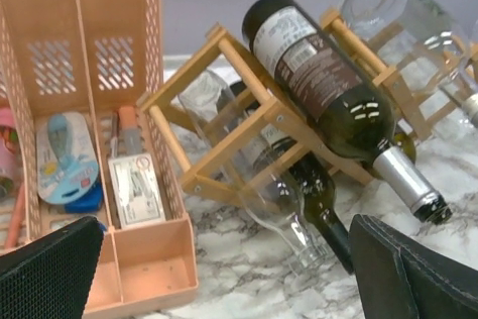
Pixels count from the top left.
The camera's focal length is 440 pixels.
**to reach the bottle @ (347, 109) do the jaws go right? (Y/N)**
Y.

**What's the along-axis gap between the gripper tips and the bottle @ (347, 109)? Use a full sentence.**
The approach depth from the fingertips to the bottle @ (347, 109) is about 21.9cm.

